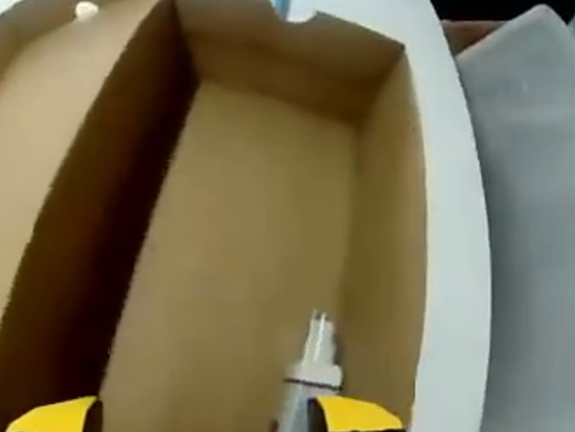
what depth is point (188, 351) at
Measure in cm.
It's 18.5 cm away.
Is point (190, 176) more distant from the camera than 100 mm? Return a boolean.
true
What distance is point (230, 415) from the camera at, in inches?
It's about 7.0 in away.
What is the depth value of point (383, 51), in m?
Estimated at 0.216 m.
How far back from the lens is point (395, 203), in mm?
I'd estimate 190 mm.
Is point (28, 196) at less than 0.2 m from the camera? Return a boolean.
true
